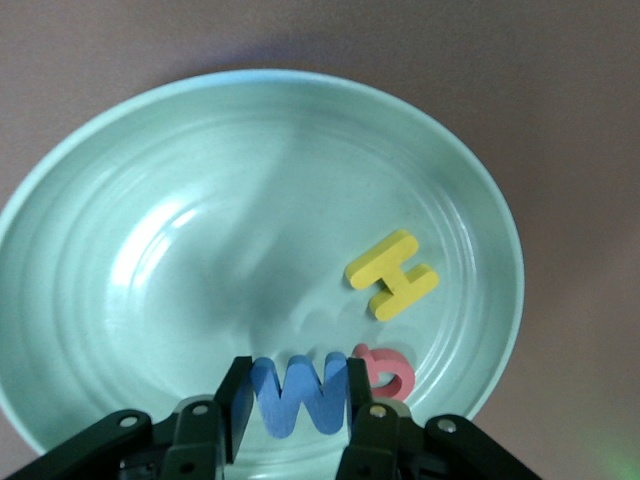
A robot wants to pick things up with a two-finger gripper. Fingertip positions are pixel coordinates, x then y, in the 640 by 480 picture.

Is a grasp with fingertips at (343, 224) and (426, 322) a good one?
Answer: Yes

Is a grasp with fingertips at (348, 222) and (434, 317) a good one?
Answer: Yes

